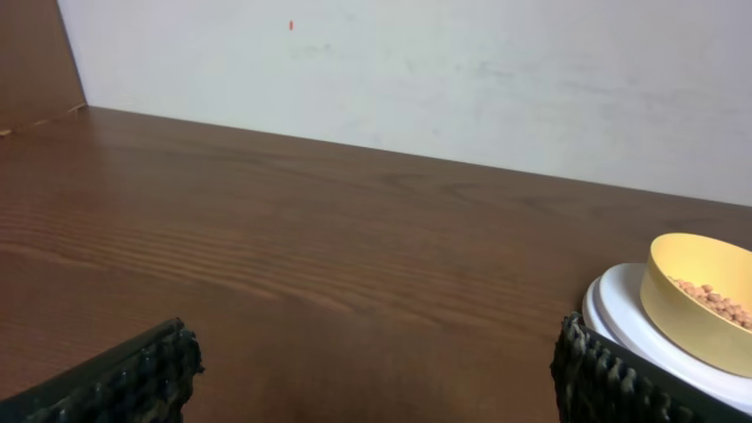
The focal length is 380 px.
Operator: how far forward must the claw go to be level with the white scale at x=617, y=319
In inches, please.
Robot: 6.2in
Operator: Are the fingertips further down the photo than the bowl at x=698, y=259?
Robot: yes
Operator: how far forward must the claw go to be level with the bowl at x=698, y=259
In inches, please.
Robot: 7.9in
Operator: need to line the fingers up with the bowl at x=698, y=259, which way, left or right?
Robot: right
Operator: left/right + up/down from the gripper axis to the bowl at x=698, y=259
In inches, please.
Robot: right by 10.7in, down by 4.2in
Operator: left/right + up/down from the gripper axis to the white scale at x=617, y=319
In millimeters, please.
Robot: right by 185mm, down by 132mm
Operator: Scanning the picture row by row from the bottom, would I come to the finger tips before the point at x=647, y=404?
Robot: no
